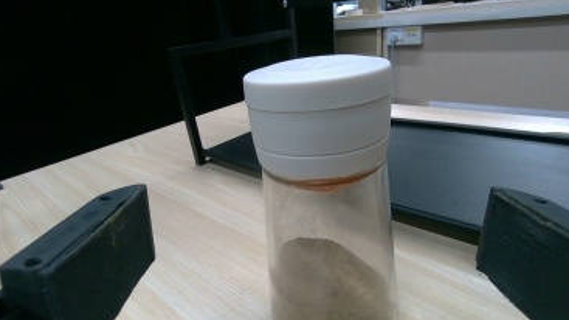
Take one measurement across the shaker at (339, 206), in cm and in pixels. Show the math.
Physical size ≈ 5.5 cm
Edge pixels: (265, 208), (389, 205)
Size in pixels = √((389 - 265)² + (208 - 205)²) = 124 px
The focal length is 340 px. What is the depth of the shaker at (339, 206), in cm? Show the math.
Depth = focal length × physical size / size in pixels = 340 × 5.5 / 124 = 15.1 cm
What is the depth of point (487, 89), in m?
1.44
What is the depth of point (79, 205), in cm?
36.8
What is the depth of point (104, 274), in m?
0.07
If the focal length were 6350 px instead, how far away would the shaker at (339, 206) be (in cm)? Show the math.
Depth = focal length × physical size / size in pixels = 6350 × 5.5 / 124 = 281.7 cm
